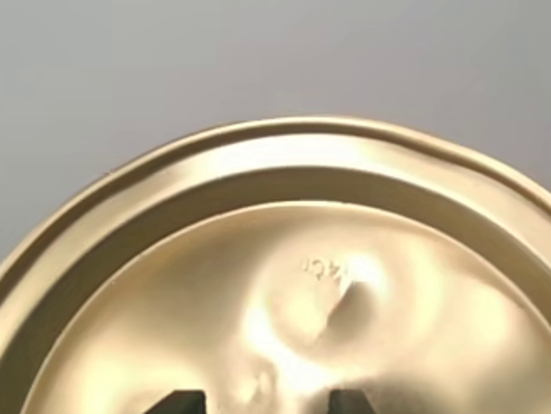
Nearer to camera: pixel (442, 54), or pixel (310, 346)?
Pixel (310, 346).
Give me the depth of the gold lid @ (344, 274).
14.3 centimetres.
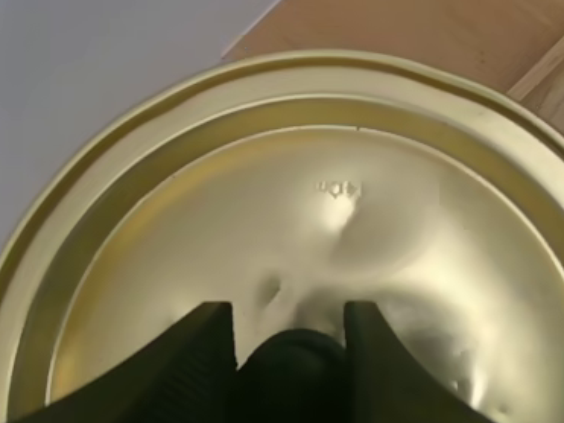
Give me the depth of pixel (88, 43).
31.4 centimetres.
